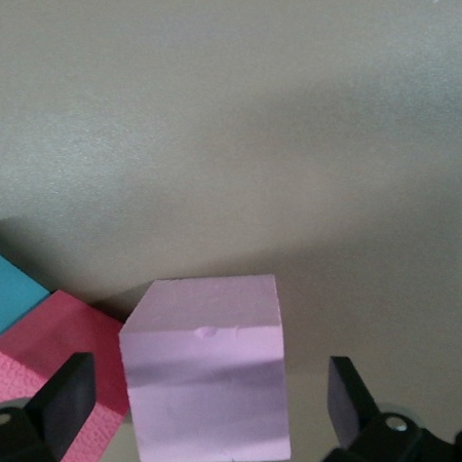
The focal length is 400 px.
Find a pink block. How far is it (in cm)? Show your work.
Location: (203, 345)
Edge pixels: (126, 376), (283, 365)
Span in pixels = sqrt((283 - 126)**2 + (376 - 365)**2) = 157 px
Actual span ~ 6.1 cm
Depth = focal length * actual span / span in pixels = 400 * 6.1 / 157 = 15.5 cm
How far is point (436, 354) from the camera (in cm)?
21.3
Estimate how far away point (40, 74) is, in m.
0.188
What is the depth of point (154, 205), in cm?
20.0
